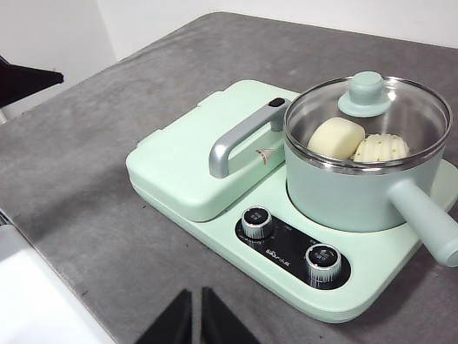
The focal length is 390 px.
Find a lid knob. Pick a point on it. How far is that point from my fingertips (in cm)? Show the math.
Where the fingertips would meet: at (197, 302), depth ≈ 12.3 cm
Lid knob: at (366, 99), depth ≈ 36.9 cm
Forward = object depth − fingertip depth = 36.9 − 12.3 = 24.6 cm
Right of the fingertips ≈ 16.0 cm
Down from the fingertips ≈ -13.1 cm
Distance = √(forward² + right² + down²) = √(24.6² + 16.0² + (-13.1)²) = 32.1 cm
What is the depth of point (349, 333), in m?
0.392
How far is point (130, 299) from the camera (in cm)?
47.4
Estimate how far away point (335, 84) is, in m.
0.435
